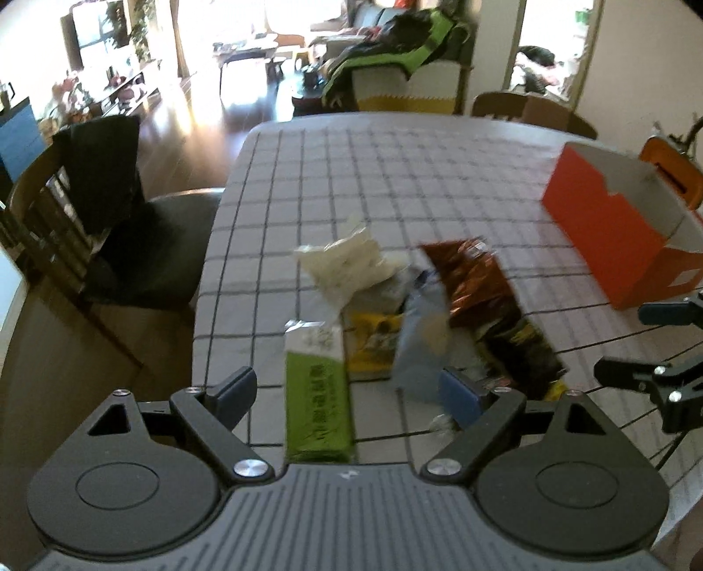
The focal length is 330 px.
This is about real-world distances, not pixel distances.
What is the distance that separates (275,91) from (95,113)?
1.80 meters

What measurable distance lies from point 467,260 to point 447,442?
0.498 ft

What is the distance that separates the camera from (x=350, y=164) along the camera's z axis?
1.470ft

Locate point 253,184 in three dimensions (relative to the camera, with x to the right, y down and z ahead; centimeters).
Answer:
(-12.7, -14.6, 41.5)

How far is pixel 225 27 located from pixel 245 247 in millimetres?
4624

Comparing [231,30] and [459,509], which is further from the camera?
[231,30]

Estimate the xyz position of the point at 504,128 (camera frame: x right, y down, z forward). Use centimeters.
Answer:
(33.7, -35.4, 58.7)

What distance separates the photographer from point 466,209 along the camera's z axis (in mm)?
394

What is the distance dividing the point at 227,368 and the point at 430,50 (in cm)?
204.3

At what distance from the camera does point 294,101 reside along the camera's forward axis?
2281 millimetres

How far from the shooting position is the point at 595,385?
244mm

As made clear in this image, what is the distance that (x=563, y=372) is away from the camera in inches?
9.08

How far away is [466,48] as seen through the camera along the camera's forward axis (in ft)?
5.27

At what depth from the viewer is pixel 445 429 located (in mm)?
226

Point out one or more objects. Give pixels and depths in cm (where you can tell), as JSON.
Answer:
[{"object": "green packet", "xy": [319, 395], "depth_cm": 22.4}, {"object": "orange holder", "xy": [672, 163]}, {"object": "checked tablecloth", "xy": [396, 176], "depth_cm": 43.3}]

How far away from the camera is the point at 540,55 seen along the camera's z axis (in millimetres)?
2424

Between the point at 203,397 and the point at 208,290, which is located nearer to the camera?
the point at 203,397

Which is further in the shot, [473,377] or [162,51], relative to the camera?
[162,51]
